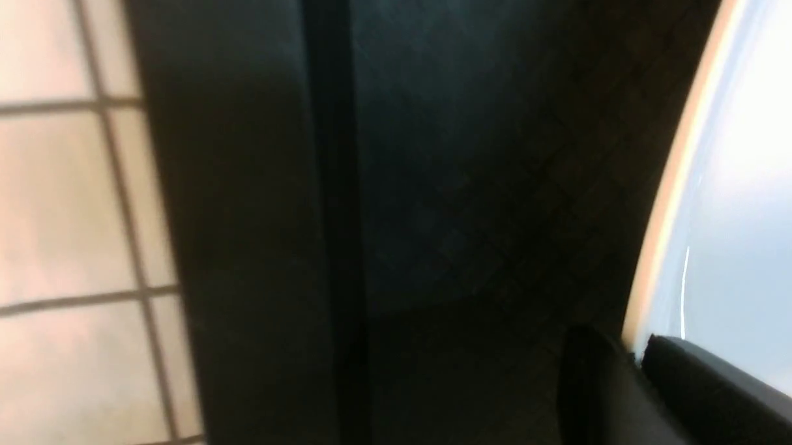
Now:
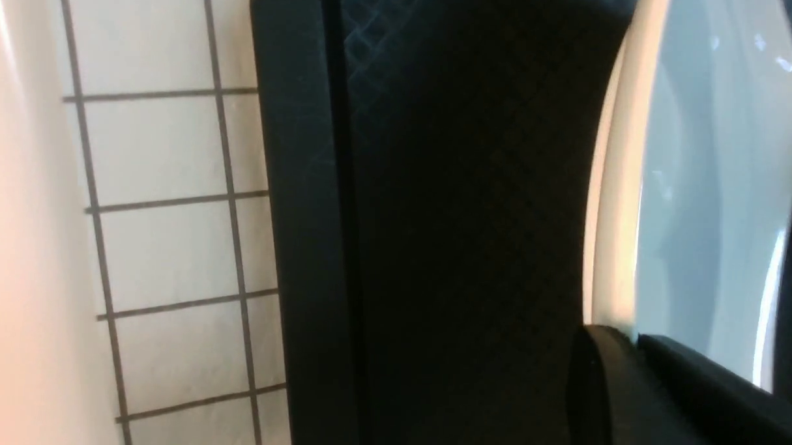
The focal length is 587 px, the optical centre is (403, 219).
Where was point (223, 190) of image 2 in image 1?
[87, 95]
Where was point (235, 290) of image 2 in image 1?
[130, 289]
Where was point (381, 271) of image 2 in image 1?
[410, 260]
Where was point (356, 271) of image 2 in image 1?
[362, 263]
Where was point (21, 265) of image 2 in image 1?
out of view
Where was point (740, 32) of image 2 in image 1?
out of view
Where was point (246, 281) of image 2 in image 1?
[151, 273]
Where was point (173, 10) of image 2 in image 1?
out of view
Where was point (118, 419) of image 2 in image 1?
out of view
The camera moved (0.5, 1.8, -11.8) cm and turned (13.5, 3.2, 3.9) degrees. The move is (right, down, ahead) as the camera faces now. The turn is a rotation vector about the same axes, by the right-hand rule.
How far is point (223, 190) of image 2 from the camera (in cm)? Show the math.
Same point in image 1: (87, 95)
Lens distortion: small
Without the rotation = (87, 95) rotated by (-13.5, -3.2, -3.9) degrees = (46, 256)
Parallax in x = 46 - 223 = -177 px
Pixels from centre = 46 - 403 = -357 px
Depth = (focal length · move right - pixels from centre · move ahead) / parallax = (587 · 0.5 - (-357) · (-11.8)) / (-177) = (293.5 - 4212.6) / (-177) = -3919.1 / (-177) = 22.1 cm
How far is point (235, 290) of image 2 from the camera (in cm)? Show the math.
Same point in image 1: (130, 289)
Lens distortion: small
Without the rotation = (130, 289) rotated by (-13.5, -3.2, -3.9) degrees = (81, 462)
Parallax in y = 462 - 290 = 172 px
Pixels from centre = 462 - 219 = 243 px
Depth = (focal length · move down - pixels from centre · move ahead) / parallax = (587 · 1.8 - 243 · (-11.8)) / 172 = (1056.6 - (-2867.4)) / 172 = 3924 / 172 = 22.8 cm
